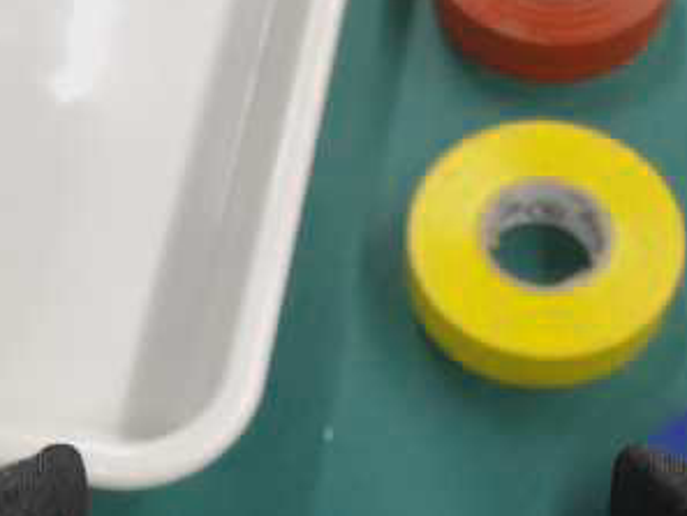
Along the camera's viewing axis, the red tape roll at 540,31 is 42.4 centimetres out.
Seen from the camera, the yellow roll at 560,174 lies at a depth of 40.2 centimetres.
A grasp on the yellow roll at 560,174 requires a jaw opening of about 7.3 centimetres.
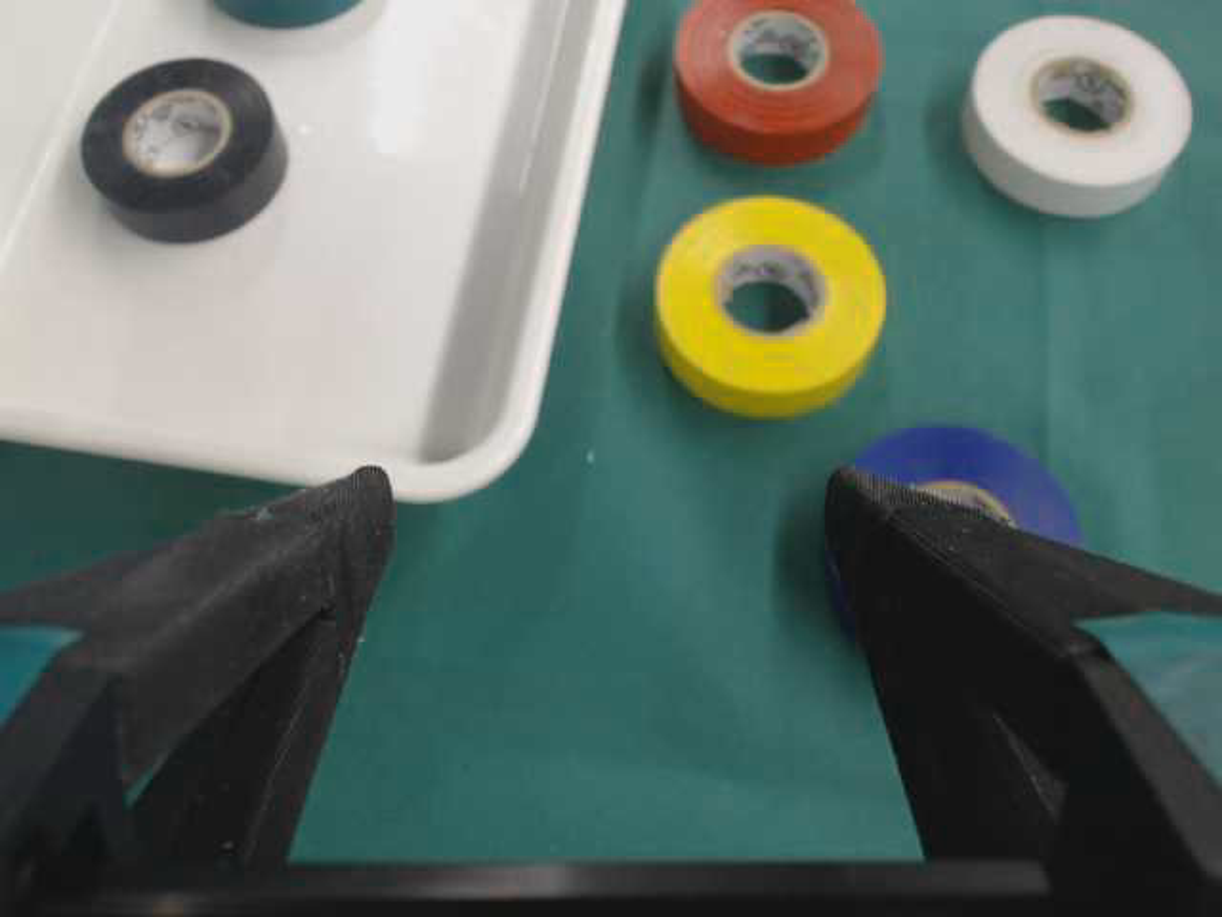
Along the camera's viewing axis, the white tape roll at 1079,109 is 44.5 centimetres out.
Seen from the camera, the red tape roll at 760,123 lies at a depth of 42.2 centimetres.
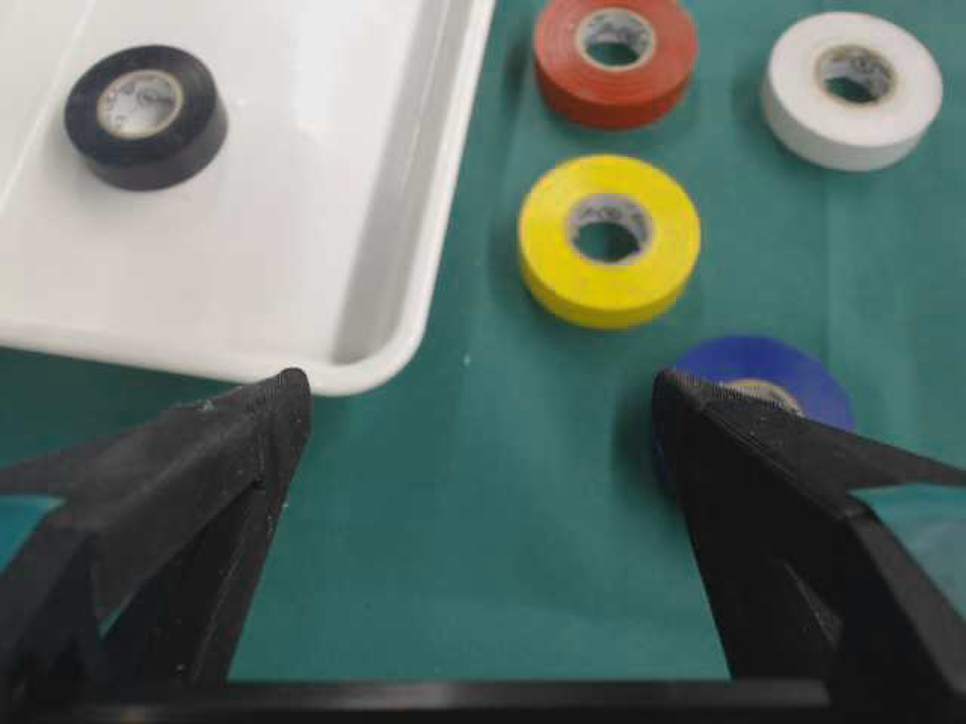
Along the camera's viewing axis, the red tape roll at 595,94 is 42.3 centimetres out.
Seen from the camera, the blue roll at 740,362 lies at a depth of 36.9 centimetres.
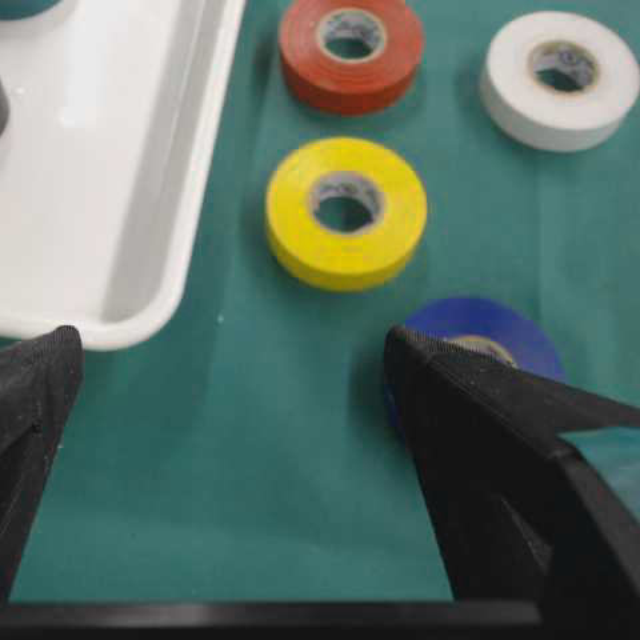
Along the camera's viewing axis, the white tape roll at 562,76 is 44.5 centimetres out.
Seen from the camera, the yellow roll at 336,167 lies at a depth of 40.2 centimetres.
